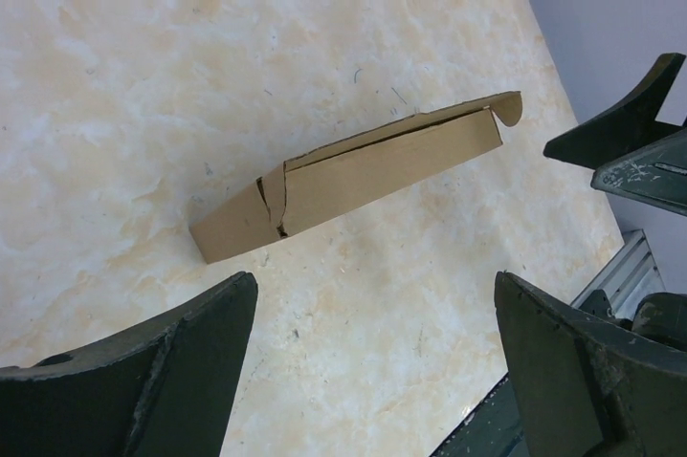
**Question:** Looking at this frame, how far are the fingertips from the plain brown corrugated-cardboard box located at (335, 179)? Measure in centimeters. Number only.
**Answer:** 8.4

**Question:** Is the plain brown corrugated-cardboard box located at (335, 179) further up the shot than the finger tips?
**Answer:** yes

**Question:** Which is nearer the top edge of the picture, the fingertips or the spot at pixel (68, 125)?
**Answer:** the spot at pixel (68, 125)

